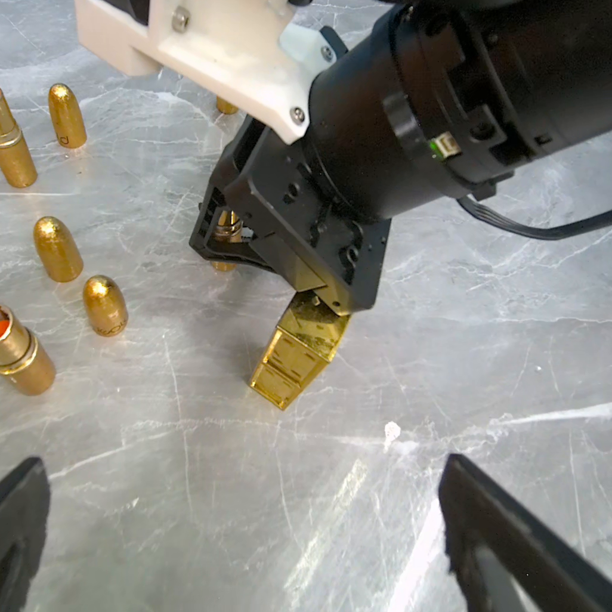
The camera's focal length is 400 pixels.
[request] Is the square gold lipstick located at (297, 351) still farther away than 0.08 meters along the line the tool tip is pointing?
[reply] no
[request] Gripper aimed at the square gold lipstick located at (297, 351), within 0.01 meters?
[reply] no
